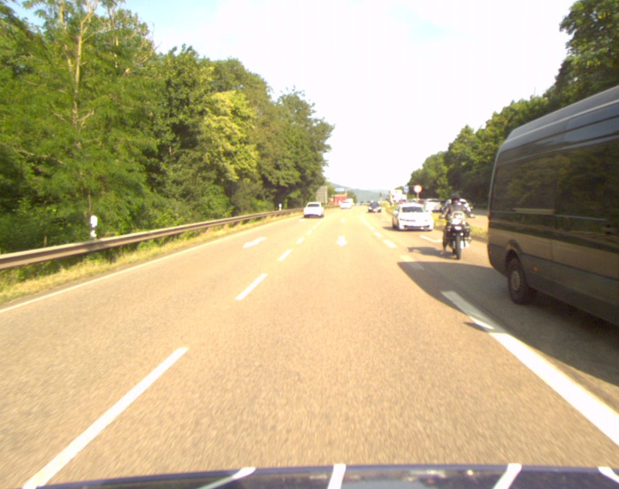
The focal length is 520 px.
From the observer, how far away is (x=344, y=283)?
1074cm

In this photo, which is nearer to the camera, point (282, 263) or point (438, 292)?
point (438, 292)

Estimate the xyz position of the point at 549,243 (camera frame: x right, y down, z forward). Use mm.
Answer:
(2915, -16, 6099)

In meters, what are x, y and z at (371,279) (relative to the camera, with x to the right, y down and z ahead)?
(1.35, 0.75, 11.18)

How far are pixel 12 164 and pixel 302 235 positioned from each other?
1523cm

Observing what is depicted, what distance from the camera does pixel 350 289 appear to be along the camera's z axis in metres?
9.95

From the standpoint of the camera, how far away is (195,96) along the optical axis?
88.5 ft

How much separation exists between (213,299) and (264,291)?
1.09 m

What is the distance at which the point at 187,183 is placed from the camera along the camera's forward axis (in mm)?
28350

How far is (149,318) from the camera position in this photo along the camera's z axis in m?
8.26

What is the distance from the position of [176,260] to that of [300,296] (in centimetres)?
759

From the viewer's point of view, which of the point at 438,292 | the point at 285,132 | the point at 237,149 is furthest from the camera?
the point at 285,132

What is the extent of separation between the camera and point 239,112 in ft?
121

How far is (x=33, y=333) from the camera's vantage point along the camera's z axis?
300 inches

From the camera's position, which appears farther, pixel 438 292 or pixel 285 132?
pixel 285 132

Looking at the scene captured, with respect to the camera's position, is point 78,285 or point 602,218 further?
point 78,285

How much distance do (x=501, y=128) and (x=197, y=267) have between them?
223 feet

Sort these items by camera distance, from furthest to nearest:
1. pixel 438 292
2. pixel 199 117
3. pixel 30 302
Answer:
pixel 199 117, pixel 30 302, pixel 438 292

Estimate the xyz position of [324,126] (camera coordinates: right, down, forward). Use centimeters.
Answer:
(230, -1683, 7307)

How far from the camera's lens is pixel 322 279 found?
1143cm

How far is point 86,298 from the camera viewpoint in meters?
10.2

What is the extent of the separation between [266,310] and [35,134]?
95.4 ft

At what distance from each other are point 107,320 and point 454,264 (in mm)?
8406
